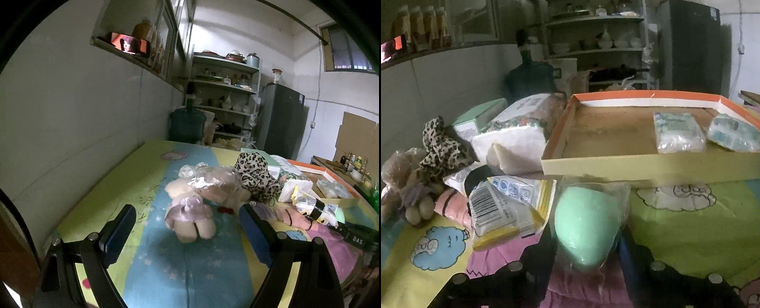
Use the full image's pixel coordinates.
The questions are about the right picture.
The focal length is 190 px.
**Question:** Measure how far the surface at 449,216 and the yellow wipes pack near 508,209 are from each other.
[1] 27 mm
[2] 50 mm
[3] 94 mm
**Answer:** [3] 94 mm

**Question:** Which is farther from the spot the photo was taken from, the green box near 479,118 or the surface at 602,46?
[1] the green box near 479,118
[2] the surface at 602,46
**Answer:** [2] the surface at 602,46

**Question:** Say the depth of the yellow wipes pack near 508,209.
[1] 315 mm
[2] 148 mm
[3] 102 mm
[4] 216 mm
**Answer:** [3] 102 mm

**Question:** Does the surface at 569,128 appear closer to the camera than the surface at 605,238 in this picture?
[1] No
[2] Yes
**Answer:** [1] No

